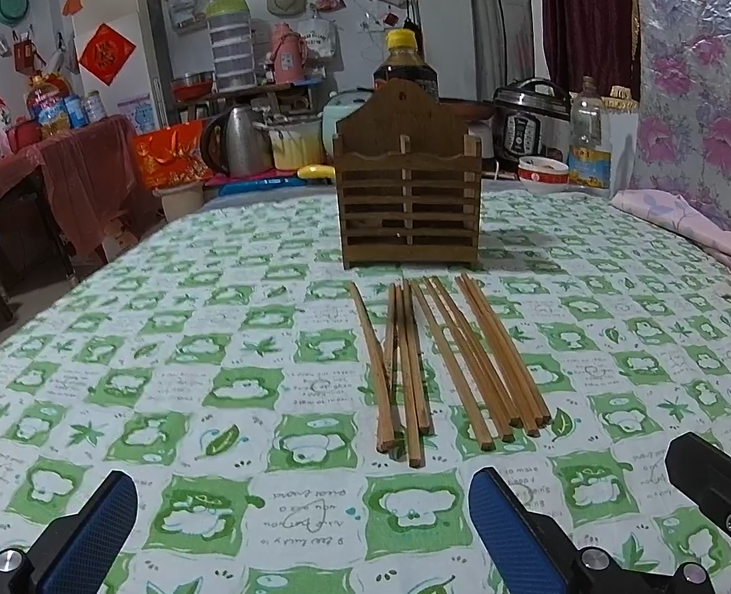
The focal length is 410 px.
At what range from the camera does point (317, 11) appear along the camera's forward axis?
2.107 meters

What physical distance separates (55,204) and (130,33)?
1327 mm

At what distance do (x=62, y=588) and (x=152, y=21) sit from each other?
2895 mm

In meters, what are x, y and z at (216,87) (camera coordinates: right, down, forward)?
(-0.797, -1.244, 2.037)

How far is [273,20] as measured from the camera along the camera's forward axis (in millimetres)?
2103

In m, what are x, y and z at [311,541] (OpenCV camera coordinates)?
(-0.019, 0.097, 0.141)

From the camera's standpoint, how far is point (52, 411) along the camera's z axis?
0.673 feet

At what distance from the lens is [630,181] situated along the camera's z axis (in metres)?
0.827

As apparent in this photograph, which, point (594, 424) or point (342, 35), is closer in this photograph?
point (594, 424)

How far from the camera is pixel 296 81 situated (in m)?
2.033

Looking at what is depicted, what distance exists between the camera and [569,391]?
234 millimetres

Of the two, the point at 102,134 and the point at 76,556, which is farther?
the point at 102,134

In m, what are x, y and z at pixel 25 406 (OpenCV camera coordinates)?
(-0.237, 0.069, 0.208)

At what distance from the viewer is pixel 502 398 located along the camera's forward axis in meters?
0.225

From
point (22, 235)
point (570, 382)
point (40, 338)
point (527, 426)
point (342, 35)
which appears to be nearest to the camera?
point (527, 426)

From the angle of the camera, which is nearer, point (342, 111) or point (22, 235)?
point (342, 111)

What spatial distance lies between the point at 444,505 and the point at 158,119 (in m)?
2.634

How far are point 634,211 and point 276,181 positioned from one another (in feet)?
2.920

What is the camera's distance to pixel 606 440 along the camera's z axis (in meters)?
0.191

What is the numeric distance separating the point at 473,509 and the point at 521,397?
133 mm

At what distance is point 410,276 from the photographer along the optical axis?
0.402 meters

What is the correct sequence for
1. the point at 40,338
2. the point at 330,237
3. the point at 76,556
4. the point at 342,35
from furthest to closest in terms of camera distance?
the point at 342,35 > the point at 330,237 > the point at 40,338 > the point at 76,556

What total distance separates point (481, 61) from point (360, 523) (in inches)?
101.60
